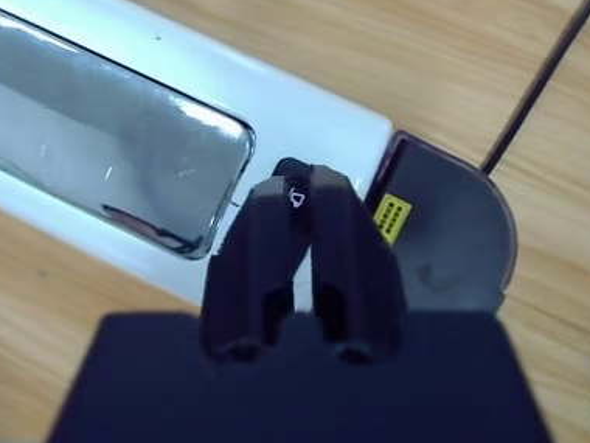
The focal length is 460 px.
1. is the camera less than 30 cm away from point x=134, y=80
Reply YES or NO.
YES
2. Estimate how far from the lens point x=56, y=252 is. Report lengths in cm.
Looks like 39.3 cm.
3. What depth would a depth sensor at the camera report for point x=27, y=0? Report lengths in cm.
Looks like 16.3 cm.
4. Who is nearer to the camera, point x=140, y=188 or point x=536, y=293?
It's point x=140, y=188.
